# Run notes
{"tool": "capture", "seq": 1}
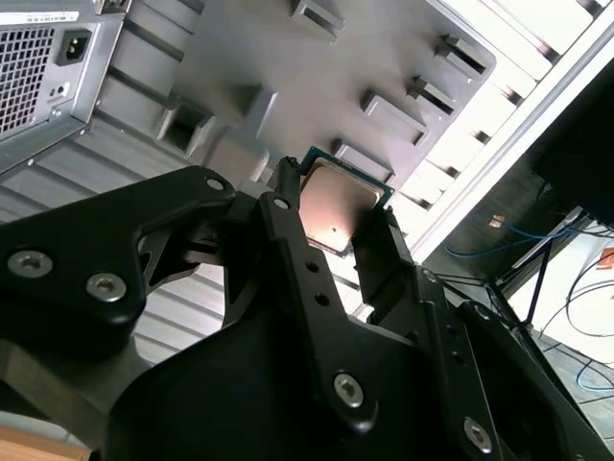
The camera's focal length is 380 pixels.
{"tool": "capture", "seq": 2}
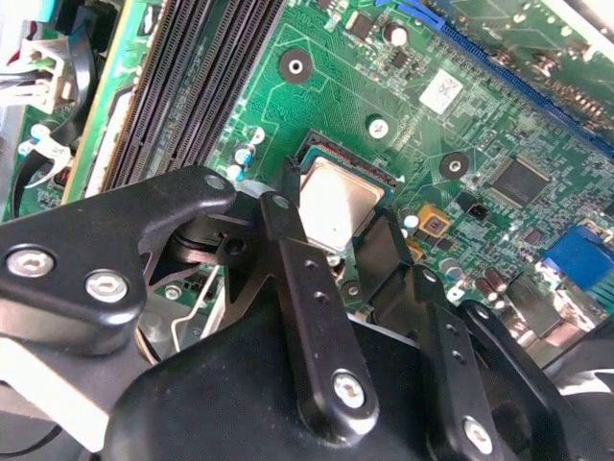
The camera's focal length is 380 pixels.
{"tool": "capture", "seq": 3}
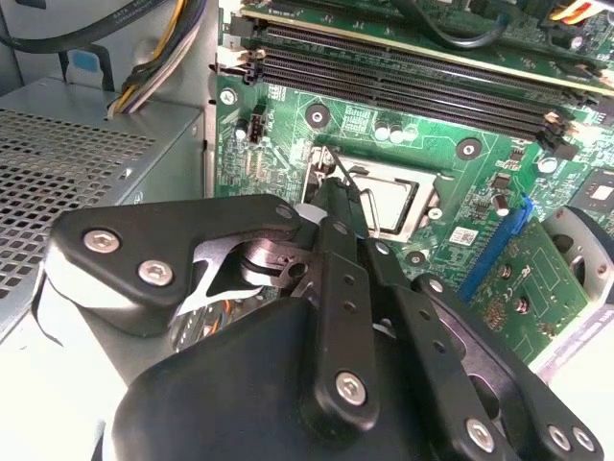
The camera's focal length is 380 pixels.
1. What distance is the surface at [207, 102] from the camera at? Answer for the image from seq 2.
~5.4 inches
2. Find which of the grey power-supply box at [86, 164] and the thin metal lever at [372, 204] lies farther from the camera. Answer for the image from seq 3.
the thin metal lever
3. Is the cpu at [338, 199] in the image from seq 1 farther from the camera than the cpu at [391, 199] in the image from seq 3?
no
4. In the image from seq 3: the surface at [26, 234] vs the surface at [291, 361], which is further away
the surface at [26, 234]
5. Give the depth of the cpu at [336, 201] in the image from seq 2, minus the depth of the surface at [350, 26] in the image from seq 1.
-5.5 inches
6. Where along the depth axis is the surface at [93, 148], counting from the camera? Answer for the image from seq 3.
~6.1 inches
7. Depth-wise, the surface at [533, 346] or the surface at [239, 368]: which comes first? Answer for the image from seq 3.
the surface at [239, 368]
